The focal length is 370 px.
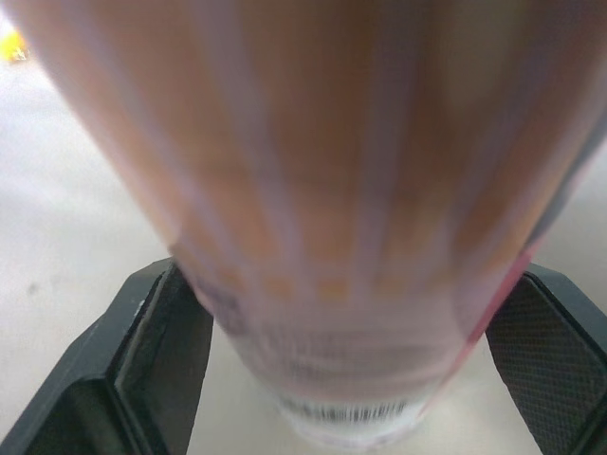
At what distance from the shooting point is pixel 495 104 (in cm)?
6.3

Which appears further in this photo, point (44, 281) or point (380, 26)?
point (44, 281)

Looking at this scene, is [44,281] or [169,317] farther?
[44,281]

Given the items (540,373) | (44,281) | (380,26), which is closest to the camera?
(380,26)

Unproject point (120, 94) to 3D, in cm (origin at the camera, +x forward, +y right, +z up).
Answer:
(6.1, -3.1, 2.3)

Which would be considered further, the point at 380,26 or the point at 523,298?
the point at 523,298

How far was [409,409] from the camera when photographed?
0.259ft

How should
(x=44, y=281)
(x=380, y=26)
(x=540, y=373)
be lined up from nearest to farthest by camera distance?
(x=380, y=26), (x=540, y=373), (x=44, y=281)

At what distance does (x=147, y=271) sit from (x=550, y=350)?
79 millimetres

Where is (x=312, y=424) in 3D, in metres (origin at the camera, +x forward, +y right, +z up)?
(0.078, 0.001, -0.041)

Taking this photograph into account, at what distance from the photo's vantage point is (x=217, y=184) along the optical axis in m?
0.063

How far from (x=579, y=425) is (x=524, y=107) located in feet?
0.184

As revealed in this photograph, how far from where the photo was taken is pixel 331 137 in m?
0.056

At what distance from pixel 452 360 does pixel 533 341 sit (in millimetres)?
16

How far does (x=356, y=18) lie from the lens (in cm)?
4.8

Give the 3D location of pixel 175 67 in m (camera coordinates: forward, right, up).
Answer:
(0.053, -0.019, 0.023)

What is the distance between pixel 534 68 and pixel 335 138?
39mm

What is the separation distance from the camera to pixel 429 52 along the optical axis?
51mm

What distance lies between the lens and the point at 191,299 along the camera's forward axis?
75mm

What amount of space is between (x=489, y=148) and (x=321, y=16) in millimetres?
41

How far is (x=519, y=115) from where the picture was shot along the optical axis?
69 mm

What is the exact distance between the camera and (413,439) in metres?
0.082

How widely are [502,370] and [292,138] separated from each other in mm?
67
